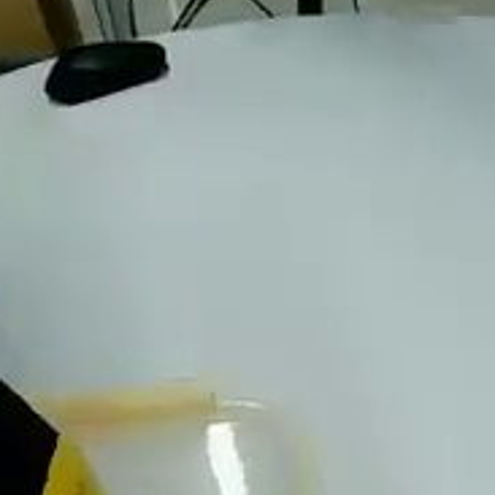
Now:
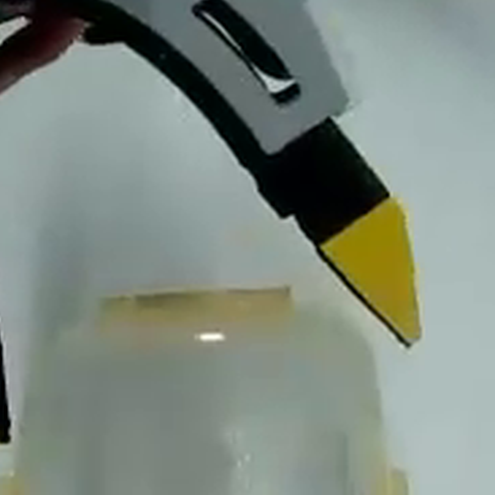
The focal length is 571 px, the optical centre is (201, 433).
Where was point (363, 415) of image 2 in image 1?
out of view
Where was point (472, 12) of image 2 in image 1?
[445, 47]
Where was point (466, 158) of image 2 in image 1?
[436, 203]
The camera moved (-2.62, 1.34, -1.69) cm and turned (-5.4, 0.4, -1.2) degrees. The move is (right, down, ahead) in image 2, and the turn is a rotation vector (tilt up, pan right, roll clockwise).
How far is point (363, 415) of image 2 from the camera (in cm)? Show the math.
Match in image 1: out of view, so can't triangulate
Estimated depth ≈ 23.5 cm
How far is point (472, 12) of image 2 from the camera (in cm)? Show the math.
Match in image 1: (445, 47)
Lens distortion: too large to triangulate
Estimated depth ≈ 36.8 cm
